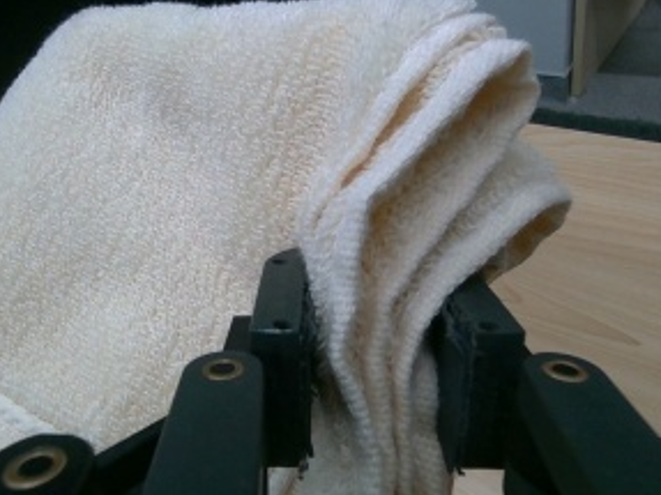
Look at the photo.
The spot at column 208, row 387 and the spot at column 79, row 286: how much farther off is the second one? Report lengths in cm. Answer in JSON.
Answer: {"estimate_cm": 3.7}
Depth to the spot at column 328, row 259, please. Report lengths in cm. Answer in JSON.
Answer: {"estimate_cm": 8.0}
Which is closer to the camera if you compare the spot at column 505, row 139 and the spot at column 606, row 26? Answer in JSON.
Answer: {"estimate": "spot at column 505, row 139"}
